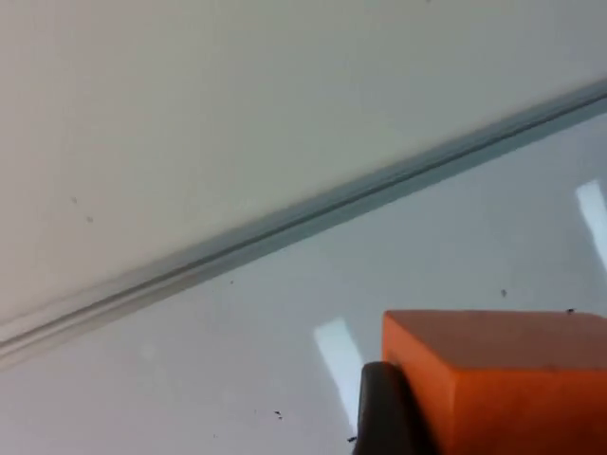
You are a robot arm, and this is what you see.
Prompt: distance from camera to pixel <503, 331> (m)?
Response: 0.119

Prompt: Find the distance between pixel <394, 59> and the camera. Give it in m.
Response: 0.308

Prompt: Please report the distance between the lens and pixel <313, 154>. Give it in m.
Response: 0.292

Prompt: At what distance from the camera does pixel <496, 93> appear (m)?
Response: 0.322

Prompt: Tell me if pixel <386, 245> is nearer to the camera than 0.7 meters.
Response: Yes.

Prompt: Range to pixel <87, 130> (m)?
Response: 0.266

